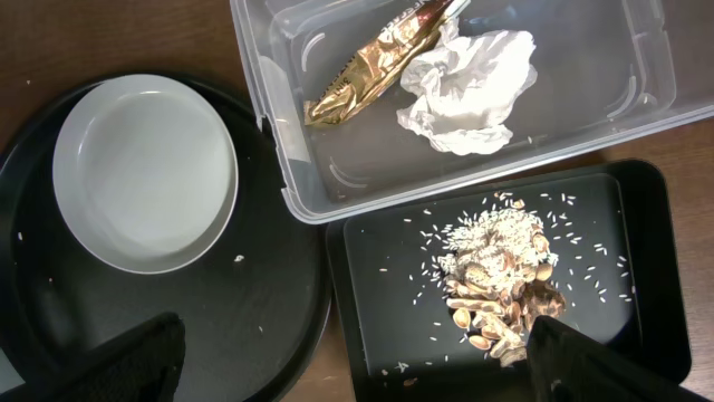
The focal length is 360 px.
> Where is the gold wrapper located with respect to the camera? Answer as x, y, z in cm, with axes x right, y down, z forward.
(4.5, -13.5, 30.2)
